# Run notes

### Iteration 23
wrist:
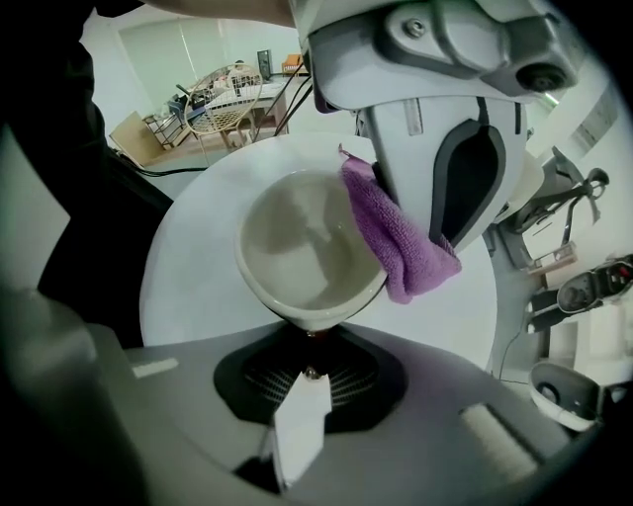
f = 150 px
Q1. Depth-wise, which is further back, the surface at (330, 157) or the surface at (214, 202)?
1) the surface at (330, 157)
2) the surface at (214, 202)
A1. 1


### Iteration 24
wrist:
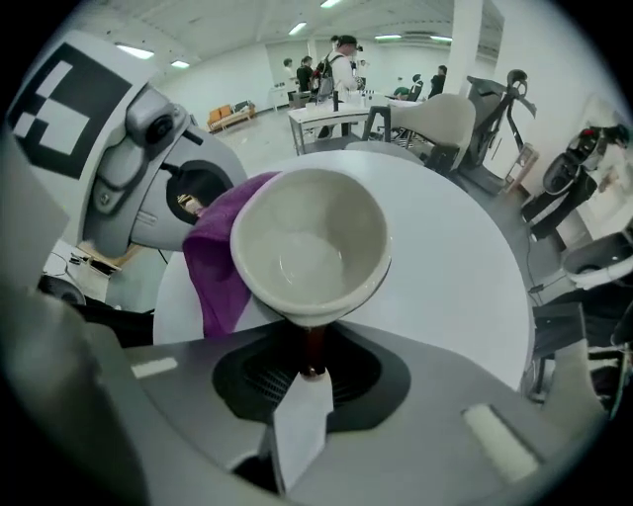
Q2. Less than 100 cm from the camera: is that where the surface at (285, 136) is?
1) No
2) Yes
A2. 1

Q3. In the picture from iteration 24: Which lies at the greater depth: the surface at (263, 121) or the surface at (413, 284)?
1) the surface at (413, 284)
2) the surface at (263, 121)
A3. 2

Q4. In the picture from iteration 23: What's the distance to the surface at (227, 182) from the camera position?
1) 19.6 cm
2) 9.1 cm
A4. 1

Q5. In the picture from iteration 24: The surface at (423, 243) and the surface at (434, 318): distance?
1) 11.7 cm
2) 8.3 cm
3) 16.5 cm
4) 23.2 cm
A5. 2

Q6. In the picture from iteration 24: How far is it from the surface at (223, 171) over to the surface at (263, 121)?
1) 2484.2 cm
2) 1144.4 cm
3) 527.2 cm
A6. 3

